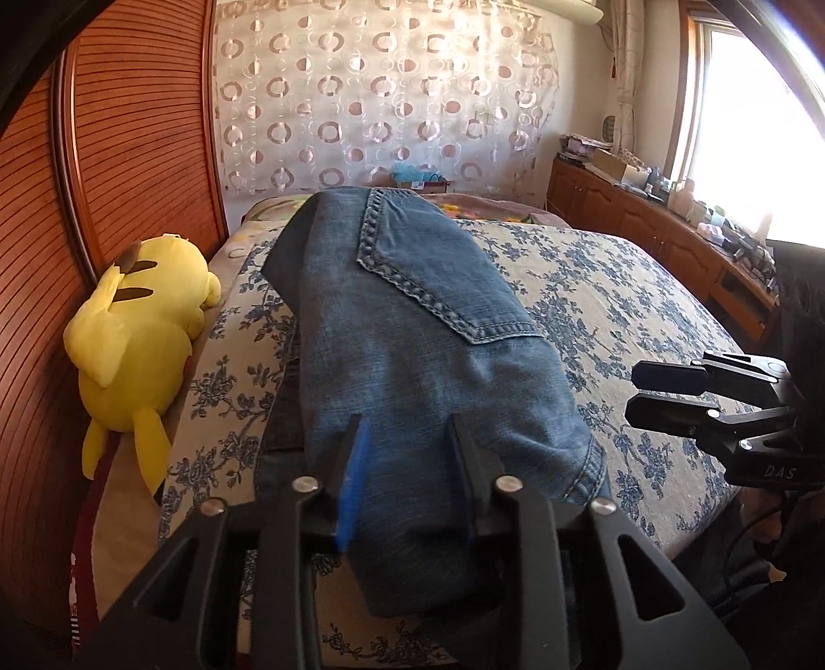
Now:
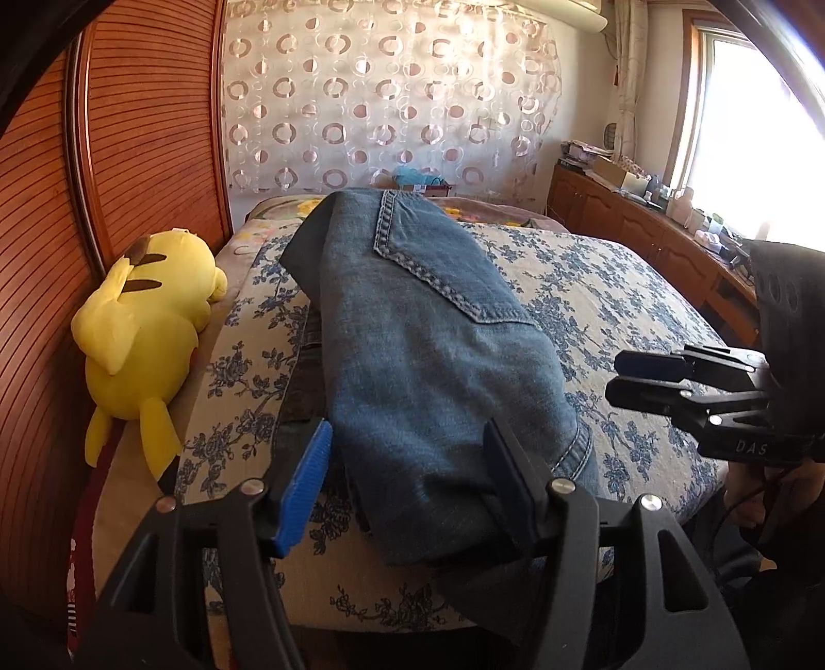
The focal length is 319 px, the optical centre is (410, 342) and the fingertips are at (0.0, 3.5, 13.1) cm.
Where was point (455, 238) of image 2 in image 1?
[450, 239]
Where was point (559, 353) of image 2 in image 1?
[568, 361]
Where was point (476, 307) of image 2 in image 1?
[473, 325]
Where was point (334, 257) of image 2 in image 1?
[314, 272]
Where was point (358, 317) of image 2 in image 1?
[339, 347]
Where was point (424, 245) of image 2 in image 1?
[414, 251]
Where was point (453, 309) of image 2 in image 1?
[445, 331]
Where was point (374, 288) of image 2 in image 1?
[356, 310]
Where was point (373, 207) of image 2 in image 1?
[358, 210]
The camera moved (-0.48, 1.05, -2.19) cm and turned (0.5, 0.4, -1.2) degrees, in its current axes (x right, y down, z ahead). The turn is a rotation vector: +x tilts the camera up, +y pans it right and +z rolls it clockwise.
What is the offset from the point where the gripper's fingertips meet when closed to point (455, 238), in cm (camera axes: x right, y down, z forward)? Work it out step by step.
In image 1: (450, 239)
Lens distortion: small
With the camera's turn undone = (450, 239) rotated by (-0.5, -0.4, 1.2) degrees = (450, 243)
Parallax in x = 450 - 455 = -5 px, too small to triangulate
Estimated depth ≈ 22.0 cm
Right of the camera ≈ 3.2 cm
Down from the camera ≈ -7.6 cm
Offset = (right, down, depth) - fingertips = (3.2, -7.6, 22.0) - (0.0, 3.5, 13.1) = (3.2, -11.1, 8.9) cm
Between the fingers? no
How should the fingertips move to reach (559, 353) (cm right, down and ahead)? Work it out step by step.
In image 1: (568, 361)
Lens distortion: small
With the camera's turn undone = (568, 361) rotated by (-0.5, -0.4, 1.2) degrees = (565, 367)
Parallax in y = 367 - 353 = 14 px
Pixels from centre = 367 - 342 = 25 px
Depth = (focal length · move down - pixels from centre · move ahead) / parallax = (319 · 1.05 - 25 · (-2.19)) / 14 = (334.95 - (-54.75)) / 14 = 389.7 / 14 = 27.8 cm
Right of the camera ≈ 14.1 cm
Down from the camera ≈ 1.0 cm
Offset = (right, down, depth) - fingertips = (14.1, 1.0, 27.8) - (0.0, 3.5, 13.1) = (14.1, -2.5, 14.7) cm
Between the fingers? no
